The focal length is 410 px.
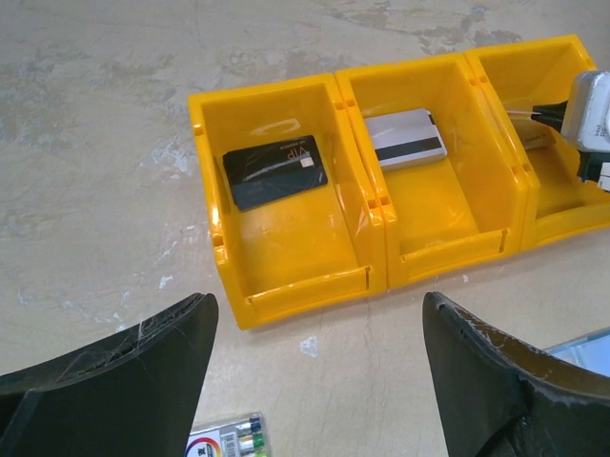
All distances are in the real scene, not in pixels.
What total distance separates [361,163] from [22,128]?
0.32m

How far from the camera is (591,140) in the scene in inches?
7.99

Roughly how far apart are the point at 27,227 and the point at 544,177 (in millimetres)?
482

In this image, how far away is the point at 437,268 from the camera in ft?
1.07

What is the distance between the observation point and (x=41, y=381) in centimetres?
7.2

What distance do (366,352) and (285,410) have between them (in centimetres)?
7.9

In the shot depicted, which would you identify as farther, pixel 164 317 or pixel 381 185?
pixel 381 185

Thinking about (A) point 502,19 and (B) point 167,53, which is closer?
(B) point 167,53

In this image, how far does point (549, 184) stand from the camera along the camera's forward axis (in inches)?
15.38

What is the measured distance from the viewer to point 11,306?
13.60 inches

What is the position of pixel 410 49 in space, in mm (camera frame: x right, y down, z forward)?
(118, -201, 449)

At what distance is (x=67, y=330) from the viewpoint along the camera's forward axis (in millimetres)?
339

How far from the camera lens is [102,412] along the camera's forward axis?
7.8cm

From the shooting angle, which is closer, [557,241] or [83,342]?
[83,342]

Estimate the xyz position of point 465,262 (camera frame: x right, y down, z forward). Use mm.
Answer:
(134, 28, 331)

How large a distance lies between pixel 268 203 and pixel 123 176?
0.14 meters

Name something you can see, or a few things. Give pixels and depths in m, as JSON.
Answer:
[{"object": "silver-grey card", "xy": [409, 140], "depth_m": 0.387}, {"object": "black card", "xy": [274, 169], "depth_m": 0.386}]

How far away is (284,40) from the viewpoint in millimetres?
448
